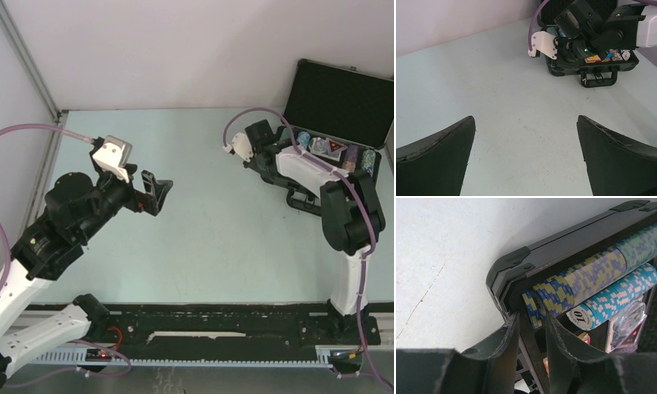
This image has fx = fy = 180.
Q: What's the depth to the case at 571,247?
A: 0.152 meters
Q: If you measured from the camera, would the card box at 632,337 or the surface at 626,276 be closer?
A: the surface at 626,276
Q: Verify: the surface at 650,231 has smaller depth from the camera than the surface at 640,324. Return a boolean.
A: true
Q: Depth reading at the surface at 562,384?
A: 0.065 meters
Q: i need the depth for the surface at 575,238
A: 0.165 meters
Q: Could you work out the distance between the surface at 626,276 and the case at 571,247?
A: 0.101 meters
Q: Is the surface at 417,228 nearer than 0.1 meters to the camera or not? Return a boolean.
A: false
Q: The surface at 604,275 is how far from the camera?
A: 0.159 meters
